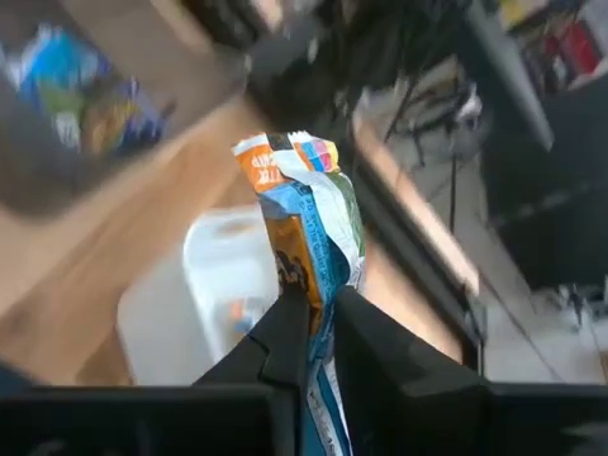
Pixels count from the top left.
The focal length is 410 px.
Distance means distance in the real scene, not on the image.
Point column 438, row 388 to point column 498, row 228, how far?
3.87 metres.
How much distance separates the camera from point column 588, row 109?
3.42 metres.
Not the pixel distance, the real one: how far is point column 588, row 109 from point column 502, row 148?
0.66 metres.
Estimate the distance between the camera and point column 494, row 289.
3.33 metres.
